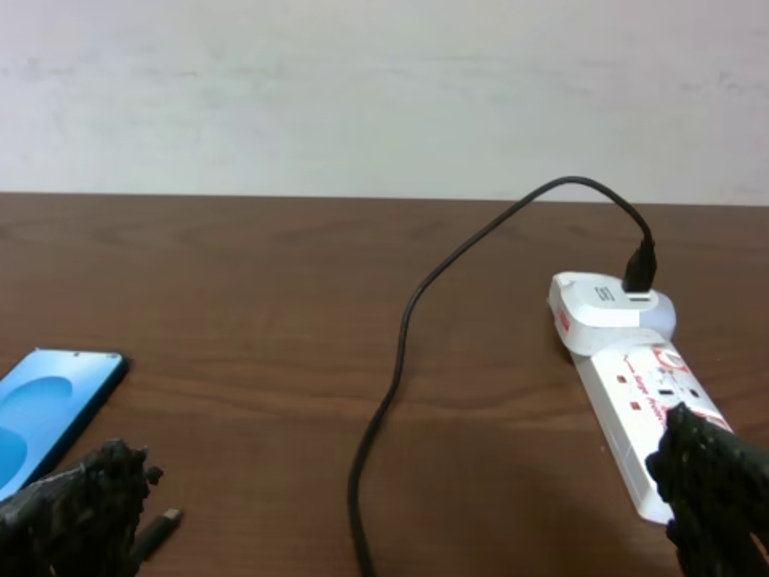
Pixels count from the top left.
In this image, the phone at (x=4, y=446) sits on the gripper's left.
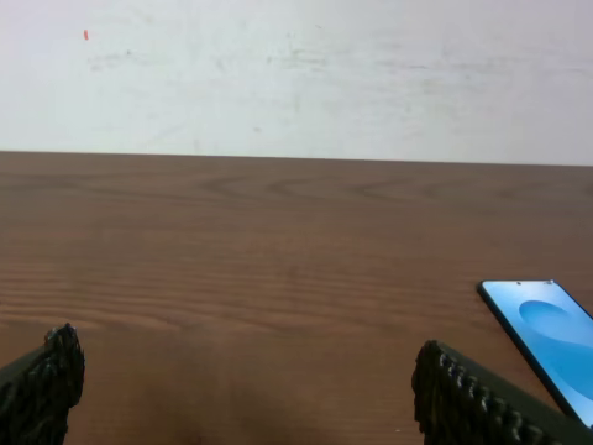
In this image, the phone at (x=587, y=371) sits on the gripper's right.
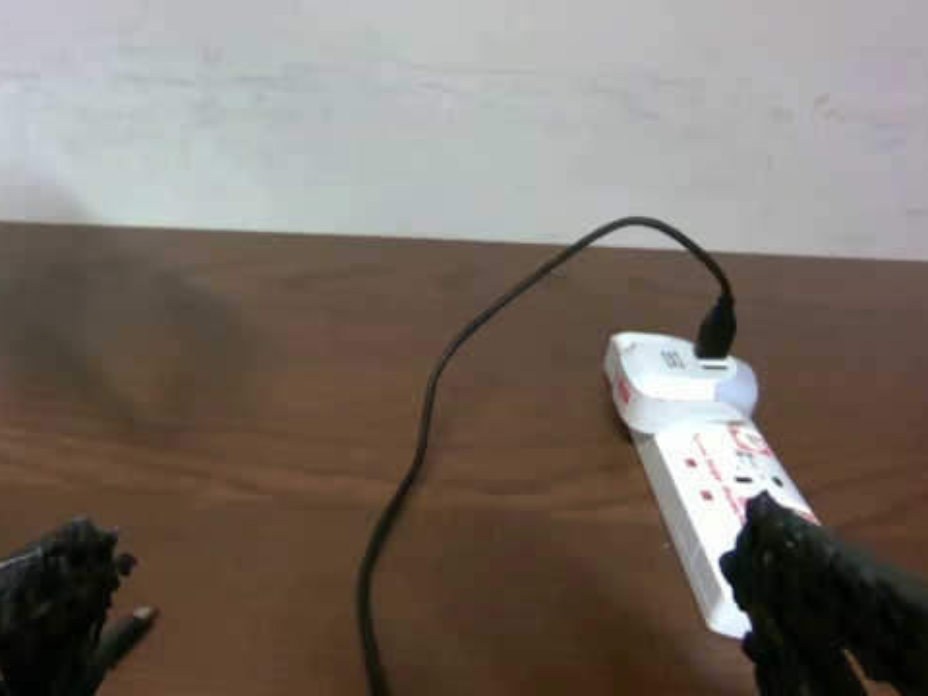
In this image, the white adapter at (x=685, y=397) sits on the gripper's right.
